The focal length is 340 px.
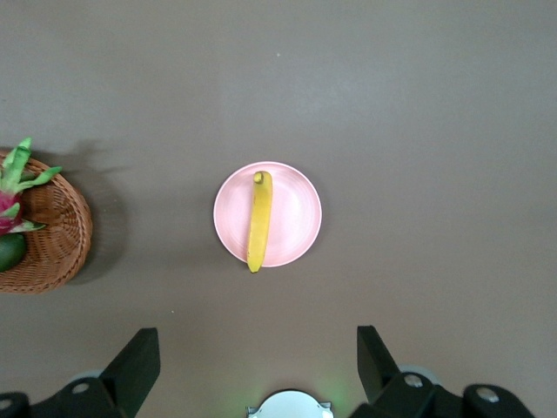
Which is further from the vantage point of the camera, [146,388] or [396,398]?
[146,388]

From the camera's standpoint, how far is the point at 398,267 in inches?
26.49

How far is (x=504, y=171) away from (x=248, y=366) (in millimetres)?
643

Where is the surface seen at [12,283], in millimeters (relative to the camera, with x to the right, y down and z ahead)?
(-475, 129, 591)

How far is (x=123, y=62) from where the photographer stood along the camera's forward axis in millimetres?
581

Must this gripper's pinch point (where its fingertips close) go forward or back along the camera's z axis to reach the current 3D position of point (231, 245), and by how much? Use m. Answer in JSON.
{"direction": "forward", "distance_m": 0.472}

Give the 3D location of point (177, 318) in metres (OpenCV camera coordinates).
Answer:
(-0.210, 0.219, 0.681)

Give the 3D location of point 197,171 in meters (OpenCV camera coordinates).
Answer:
(-0.154, -0.071, 0.623)

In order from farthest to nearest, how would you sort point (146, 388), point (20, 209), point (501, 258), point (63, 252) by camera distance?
point (501, 258), point (63, 252), point (20, 209), point (146, 388)

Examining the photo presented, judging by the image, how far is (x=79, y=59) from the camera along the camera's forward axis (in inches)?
22.77

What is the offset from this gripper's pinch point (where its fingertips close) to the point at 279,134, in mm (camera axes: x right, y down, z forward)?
(9, -198, 451)

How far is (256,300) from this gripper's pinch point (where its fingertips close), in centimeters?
53.1

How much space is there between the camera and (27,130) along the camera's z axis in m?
0.598

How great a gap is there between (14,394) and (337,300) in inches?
24.69

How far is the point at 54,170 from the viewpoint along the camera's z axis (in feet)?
1.728

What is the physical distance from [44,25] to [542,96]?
888 mm

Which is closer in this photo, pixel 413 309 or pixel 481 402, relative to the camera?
pixel 481 402

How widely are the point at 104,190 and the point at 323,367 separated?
566mm

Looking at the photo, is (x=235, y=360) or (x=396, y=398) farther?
(x=235, y=360)

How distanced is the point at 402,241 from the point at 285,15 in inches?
18.39

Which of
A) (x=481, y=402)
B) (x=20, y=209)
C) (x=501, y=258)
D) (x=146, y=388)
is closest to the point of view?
(x=481, y=402)

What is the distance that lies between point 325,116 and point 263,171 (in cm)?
15.1

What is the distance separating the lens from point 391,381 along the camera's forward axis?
0.354 feet

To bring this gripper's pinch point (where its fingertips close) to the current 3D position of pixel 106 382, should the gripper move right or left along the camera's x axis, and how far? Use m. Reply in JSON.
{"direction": "left", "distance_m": 0.048}

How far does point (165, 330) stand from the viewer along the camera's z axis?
2.251ft

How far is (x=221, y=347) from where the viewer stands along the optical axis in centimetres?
69.8

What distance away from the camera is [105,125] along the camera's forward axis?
0.601m
